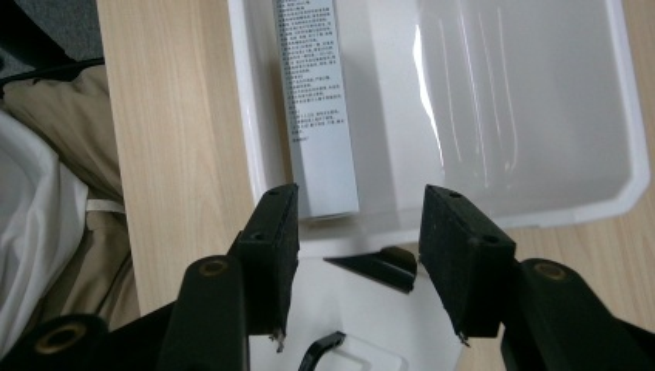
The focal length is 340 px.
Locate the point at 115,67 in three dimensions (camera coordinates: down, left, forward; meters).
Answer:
(-0.102, 0.183, 0.287)

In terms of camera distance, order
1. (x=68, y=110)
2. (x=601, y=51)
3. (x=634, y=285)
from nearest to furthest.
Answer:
(x=601, y=51) < (x=634, y=285) < (x=68, y=110)

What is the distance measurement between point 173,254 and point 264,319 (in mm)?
235

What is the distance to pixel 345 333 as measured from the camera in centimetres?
27.7

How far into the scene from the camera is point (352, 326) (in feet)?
0.91

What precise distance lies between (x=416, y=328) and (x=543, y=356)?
244 mm

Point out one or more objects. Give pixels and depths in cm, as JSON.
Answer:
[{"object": "long white printed box", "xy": [317, 108], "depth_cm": 18.8}]

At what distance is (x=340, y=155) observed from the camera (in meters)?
0.19

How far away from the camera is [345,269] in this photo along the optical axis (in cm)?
25.8

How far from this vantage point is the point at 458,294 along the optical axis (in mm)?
78

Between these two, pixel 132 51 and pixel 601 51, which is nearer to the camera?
pixel 601 51

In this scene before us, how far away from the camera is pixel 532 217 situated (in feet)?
0.49

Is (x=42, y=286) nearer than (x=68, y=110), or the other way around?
(x=42, y=286)

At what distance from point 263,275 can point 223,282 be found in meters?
0.01

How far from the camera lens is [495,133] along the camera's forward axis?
0.913ft

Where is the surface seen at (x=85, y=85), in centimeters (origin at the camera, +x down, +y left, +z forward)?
(-11.1, 27.0, 37.2)

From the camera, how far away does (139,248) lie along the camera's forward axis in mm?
280

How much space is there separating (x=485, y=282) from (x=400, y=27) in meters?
0.27
